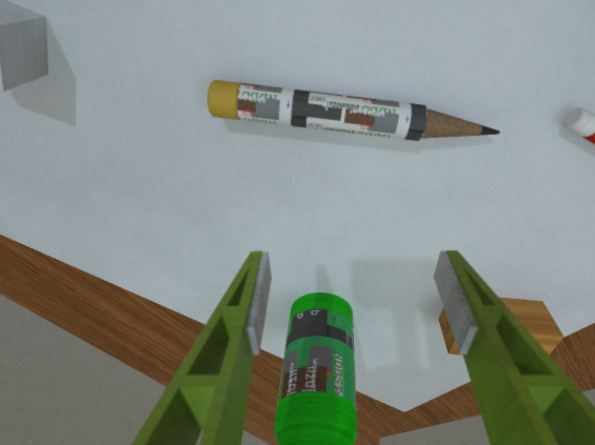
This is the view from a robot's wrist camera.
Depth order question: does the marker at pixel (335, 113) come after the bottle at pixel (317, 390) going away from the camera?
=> no
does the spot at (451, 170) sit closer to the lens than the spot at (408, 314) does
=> yes
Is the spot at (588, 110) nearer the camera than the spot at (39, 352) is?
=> yes
